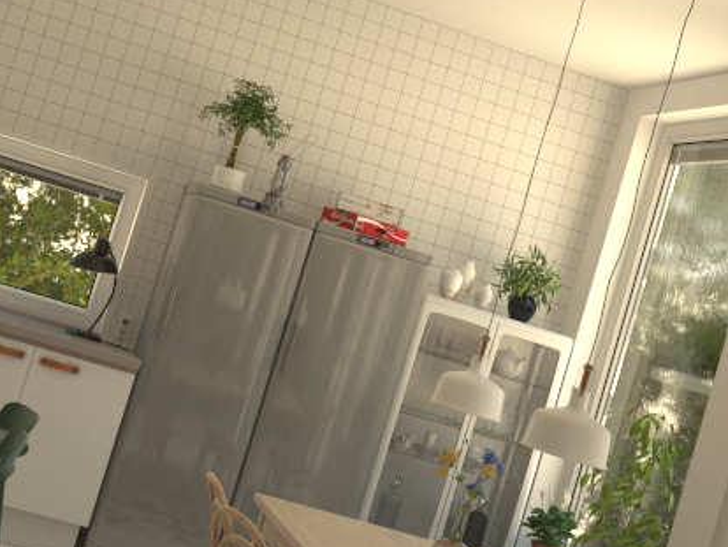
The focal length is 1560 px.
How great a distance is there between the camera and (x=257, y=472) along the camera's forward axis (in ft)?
23.3

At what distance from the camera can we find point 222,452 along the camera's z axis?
7.06 metres

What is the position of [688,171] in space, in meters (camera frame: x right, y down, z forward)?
(1.55, -0.49, 7.43)

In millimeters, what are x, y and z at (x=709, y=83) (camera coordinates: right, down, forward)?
(1569, -863, 7046)

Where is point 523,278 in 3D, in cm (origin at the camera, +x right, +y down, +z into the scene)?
(77, 2, 754)

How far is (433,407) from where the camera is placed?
733 centimetres

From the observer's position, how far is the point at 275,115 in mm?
6987

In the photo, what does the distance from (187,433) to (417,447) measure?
109 cm

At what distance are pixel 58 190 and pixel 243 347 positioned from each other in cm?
128

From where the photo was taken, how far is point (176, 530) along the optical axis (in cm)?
702

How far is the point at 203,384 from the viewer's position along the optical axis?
23.0 feet

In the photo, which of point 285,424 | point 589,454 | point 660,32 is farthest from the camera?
point 285,424

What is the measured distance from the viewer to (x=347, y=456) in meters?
7.18

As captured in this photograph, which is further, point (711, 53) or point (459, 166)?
point (459, 166)

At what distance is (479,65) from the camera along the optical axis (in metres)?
7.78

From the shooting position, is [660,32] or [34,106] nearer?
[660,32]

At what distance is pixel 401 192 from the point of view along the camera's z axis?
7.72 meters

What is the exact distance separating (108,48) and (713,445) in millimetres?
3361

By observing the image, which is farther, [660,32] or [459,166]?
[459,166]

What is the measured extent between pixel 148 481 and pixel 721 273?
106 inches

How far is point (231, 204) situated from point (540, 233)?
1.74 metres

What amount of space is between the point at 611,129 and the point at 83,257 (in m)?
2.76

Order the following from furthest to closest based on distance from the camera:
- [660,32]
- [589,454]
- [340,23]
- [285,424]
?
[340,23], [285,424], [660,32], [589,454]
